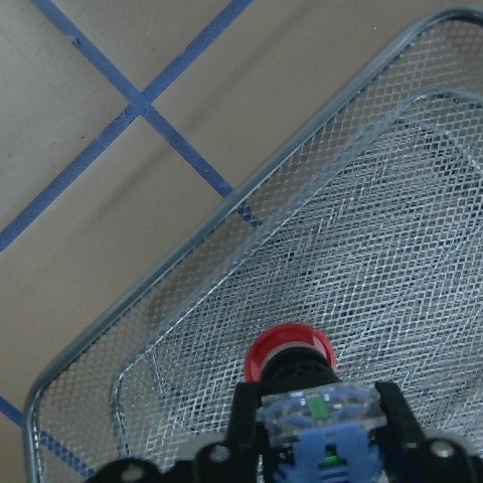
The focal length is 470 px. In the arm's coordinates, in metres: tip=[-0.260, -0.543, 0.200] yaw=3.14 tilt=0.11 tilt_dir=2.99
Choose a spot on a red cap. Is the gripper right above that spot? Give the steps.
Red cap: pixel (292, 334)
Where the gripper would land: (316, 409)
Error right in the image ≈ -0.003 m
Error up in the image ≈ 0.014 m
Image right, in the arm's axes = (cos(yaw), sin(yaw)) = (cos(3.14), sin(3.14)) = (-1.000, 0.002)
Image up, in the arm's axes = (-sin(yaw), cos(yaw)) = (-0.002, -1.000)
Move = error right · image right + error up · image up = -0.003 · (-1.000, 0.002) + 0.014 · (-0.002, -1.000) = (0.003, -0.014) m
New position = tip + move = (-0.260, -0.543) + (0.003, -0.014) = (-0.257, -0.557) m
Distance to move = √(0.003² + (-0.014)²) = 0.014 m
Lined up (within 0.02 m)? 0.014 < 0.02, so yes
